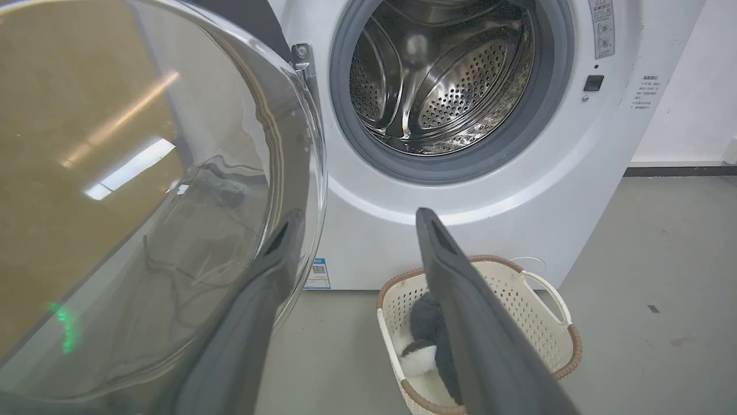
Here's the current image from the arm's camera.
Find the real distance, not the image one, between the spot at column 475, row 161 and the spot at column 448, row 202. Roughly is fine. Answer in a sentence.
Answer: From the spot at column 475, row 161 to the spot at column 448, row 202 it is 9cm.
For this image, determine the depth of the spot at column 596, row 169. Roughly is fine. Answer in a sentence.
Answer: From where the picture was taken, the spot at column 596, row 169 is about 45cm away.
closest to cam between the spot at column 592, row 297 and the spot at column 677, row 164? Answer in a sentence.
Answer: Out of the spot at column 592, row 297 and the spot at column 677, row 164, closest to the camera is the spot at column 592, row 297.
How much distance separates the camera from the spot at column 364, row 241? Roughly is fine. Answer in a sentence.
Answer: The depth of the spot at column 364, row 241 is 57cm.
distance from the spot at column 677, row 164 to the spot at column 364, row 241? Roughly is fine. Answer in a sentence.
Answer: The distance of the spot at column 677, row 164 from the spot at column 364, row 241 is about 125cm.
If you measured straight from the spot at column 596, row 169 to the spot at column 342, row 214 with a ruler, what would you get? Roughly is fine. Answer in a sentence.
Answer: The estimated distance from the spot at column 342, row 214 to the spot at column 596, row 169 is 44cm.
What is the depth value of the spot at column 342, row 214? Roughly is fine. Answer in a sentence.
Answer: The spot at column 342, row 214 appears at a camera distance of 53cm.
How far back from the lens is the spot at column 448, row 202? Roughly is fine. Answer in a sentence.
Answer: From the viewpoint of this photo, the spot at column 448, row 202 is 52cm away.
